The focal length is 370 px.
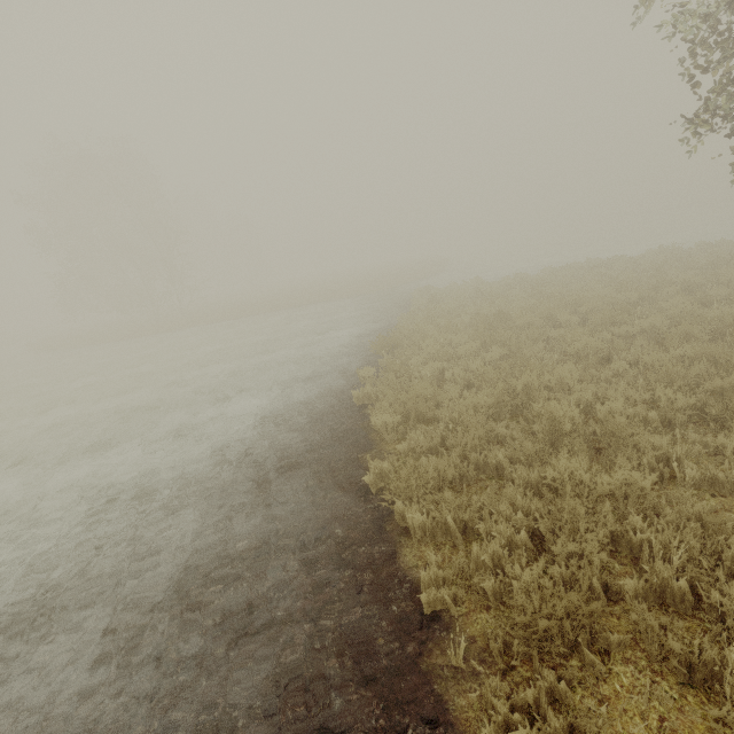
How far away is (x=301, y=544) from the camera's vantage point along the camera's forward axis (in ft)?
14.3

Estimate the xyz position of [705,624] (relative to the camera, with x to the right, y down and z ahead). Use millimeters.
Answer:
(2548, 1936, 2760)

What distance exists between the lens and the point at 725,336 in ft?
22.7

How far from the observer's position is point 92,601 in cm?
416

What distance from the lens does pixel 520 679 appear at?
2641 millimetres

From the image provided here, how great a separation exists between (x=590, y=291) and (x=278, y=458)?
35.7ft

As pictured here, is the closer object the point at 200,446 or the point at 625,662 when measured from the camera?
the point at 625,662

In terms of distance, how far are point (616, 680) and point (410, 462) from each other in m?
2.43

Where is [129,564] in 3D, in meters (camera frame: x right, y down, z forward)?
(-2.99, 2.49, 4.62)

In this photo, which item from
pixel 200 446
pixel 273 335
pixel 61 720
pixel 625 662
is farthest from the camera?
pixel 273 335

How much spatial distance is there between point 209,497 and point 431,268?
106 feet

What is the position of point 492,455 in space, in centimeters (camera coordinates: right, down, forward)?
(164, 116, 480)

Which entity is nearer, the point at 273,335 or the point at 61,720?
the point at 61,720

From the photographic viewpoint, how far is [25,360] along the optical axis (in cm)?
2733

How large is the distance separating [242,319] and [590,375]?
24.5 m

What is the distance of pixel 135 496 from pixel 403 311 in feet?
45.5

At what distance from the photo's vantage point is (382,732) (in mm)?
2512

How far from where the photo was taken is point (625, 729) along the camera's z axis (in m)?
2.29

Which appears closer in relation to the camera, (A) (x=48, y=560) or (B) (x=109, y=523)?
(A) (x=48, y=560)

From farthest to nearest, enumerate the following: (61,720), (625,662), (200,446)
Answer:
1. (200,446)
2. (61,720)
3. (625,662)

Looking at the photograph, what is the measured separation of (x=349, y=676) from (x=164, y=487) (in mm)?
4732

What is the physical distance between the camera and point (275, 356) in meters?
14.1

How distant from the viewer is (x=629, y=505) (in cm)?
373
